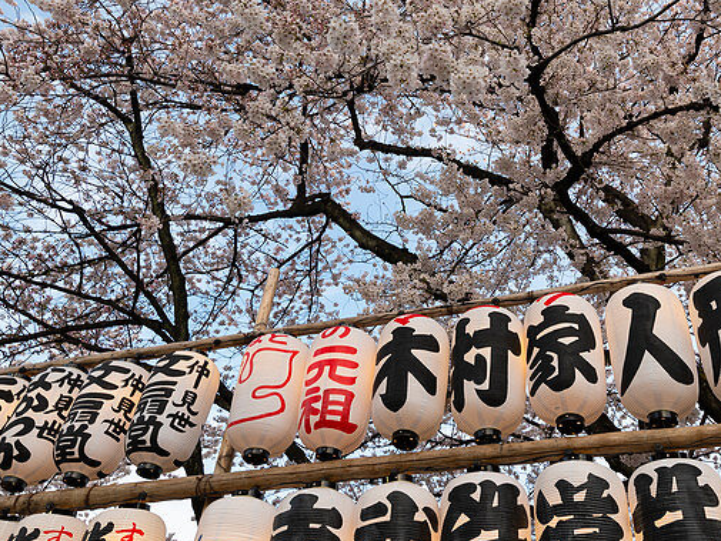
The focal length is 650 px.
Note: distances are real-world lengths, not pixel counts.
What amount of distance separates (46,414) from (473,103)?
226 inches

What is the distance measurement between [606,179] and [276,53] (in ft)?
17.8

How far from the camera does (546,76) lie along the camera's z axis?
8.01 meters

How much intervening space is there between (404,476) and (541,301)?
5.22 ft

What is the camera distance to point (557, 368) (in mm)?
4459

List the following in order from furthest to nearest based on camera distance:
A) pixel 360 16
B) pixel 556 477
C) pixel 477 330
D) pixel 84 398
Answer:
pixel 360 16 → pixel 84 398 → pixel 477 330 → pixel 556 477

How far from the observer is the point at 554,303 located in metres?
4.81

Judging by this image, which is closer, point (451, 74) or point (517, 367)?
point (517, 367)

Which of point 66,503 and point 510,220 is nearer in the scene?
point 66,503

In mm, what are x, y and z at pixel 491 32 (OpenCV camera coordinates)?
(1536, -2765, 7064)

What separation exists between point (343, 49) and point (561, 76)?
12.0 ft

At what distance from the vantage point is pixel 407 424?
4.90 meters

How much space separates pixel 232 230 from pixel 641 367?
7851mm

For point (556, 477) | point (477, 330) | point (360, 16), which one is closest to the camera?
point (556, 477)

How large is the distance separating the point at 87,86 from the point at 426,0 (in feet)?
19.9

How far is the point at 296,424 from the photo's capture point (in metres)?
5.39

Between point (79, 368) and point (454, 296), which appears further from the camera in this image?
point (454, 296)

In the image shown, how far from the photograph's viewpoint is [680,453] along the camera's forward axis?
4.44 metres

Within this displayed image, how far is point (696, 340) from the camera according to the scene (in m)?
4.31

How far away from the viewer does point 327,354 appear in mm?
5278

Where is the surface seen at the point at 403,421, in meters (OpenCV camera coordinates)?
(0.35, 1.06, 4.90)

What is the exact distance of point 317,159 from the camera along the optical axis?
9.50 meters

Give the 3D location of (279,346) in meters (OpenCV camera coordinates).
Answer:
(-0.60, 0.57, 5.53)
